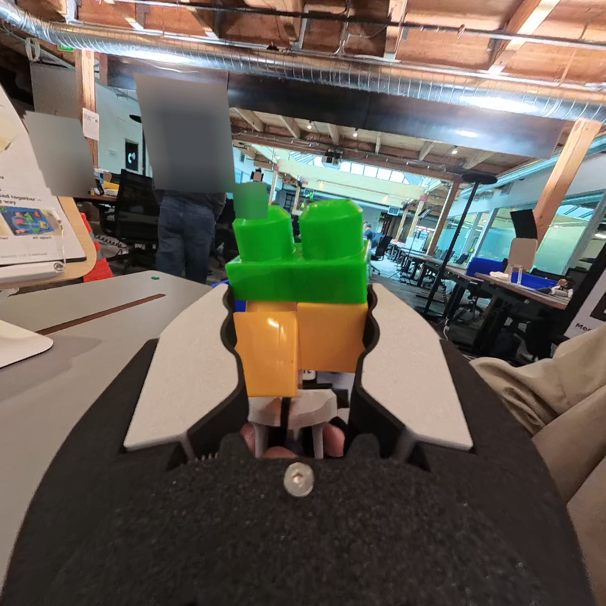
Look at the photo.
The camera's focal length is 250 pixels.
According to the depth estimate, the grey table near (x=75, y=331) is 0.43 m from the camera.
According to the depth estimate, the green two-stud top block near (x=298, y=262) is 0.11 m from the camera.
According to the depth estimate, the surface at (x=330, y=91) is 3.61 m from the camera.
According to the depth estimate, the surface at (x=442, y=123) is 3.54 m from the camera.
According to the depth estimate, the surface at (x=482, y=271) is 2.88 m from the camera.
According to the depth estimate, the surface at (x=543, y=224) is 3.36 m from the camera.
